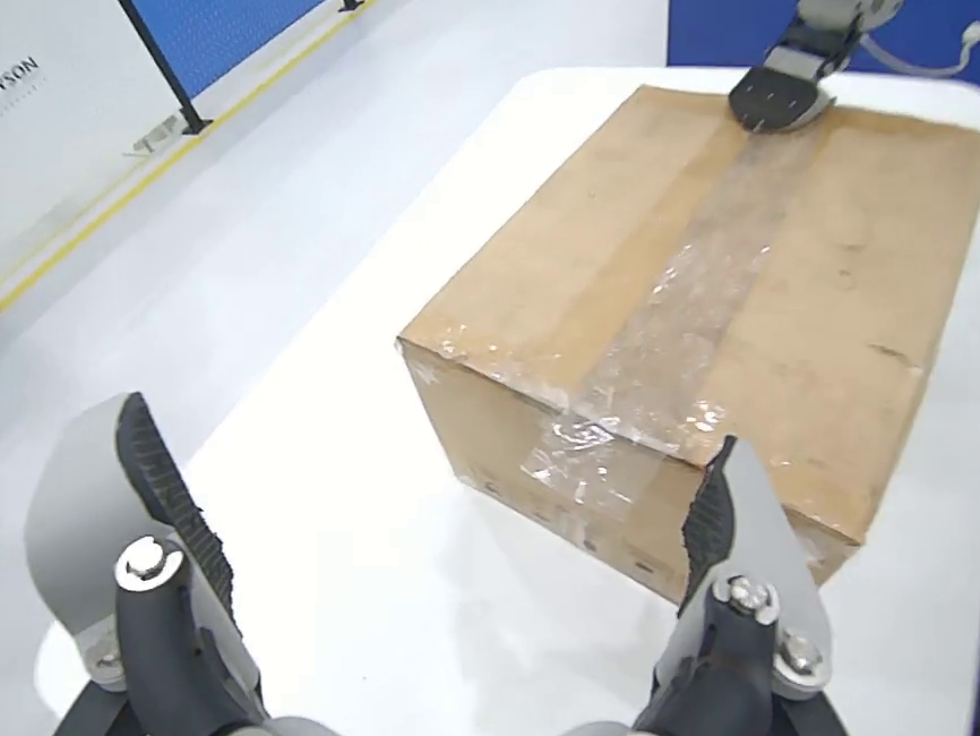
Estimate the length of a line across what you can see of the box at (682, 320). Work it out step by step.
Actual size ≈ 23.1 cm
Opposite edges: (477, 255), (920, 396)
Apparent size = sqrt((920 - 477)^2 + (396 - 255)^2) = 465 px
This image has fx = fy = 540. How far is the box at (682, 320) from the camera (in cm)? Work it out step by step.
Depth = focal length * actual size / apparent size = 540 * 23.1 / 465 = 26.8 cm
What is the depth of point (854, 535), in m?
0.19
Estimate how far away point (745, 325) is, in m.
0.26
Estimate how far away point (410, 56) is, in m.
2.73
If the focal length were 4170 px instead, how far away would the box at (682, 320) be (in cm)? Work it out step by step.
Depth = focal length * actual size / apparent size = 4170 * 23.1 / 465 = 207.2 cm
